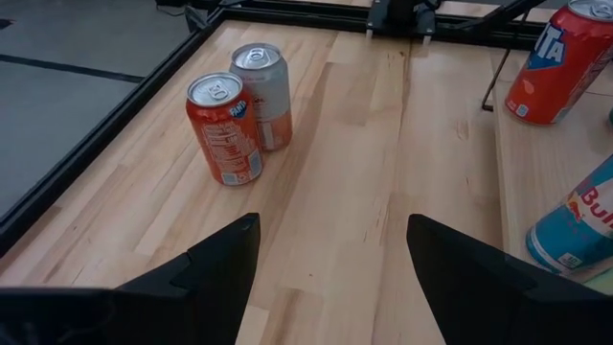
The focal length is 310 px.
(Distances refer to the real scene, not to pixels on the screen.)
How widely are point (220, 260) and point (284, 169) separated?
324mm

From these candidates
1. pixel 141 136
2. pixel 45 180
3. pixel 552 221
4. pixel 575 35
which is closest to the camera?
pixel 552 221

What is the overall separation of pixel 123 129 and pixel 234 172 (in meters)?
0.22

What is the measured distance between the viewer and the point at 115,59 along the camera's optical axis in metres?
2.20

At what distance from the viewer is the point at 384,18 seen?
590mm

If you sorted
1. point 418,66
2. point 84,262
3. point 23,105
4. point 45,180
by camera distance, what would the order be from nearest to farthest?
point 84,262, point 45,180, point 418,66, point 23,105

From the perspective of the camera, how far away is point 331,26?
618 mm

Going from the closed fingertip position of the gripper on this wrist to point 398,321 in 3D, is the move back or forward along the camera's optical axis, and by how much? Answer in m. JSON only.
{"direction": "forward", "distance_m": 0.167}

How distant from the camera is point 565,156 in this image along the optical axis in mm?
334

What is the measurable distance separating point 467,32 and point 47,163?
1.91 meters

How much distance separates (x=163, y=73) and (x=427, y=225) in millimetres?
540

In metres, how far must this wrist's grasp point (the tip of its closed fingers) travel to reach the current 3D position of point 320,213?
0.24

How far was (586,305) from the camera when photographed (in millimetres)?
46

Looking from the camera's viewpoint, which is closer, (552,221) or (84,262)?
(552,221)

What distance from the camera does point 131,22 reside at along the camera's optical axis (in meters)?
2.57

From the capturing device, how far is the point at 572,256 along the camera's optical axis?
22.8 cm

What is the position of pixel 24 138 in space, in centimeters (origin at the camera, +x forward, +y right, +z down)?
(168.9, -156.6, -20.3)

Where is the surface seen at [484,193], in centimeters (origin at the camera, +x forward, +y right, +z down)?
(36.2, 20.6, 2.1)

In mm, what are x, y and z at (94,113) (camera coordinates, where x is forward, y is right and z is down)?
(1817, -1269, -366)

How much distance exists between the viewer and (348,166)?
0.39 meters

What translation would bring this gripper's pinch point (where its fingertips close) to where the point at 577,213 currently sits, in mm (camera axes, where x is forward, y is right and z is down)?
(104, 177, 7)

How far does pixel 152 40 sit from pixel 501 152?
104.86 inches

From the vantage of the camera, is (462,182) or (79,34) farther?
(79,34)

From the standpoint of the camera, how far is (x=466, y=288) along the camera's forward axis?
0.07 metres

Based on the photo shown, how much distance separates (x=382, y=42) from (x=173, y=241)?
0.50m

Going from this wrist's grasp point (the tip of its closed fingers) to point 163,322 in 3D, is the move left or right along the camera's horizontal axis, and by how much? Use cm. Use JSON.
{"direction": "left", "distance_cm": 3.3}

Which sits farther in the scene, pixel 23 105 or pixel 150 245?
pixel 23 105
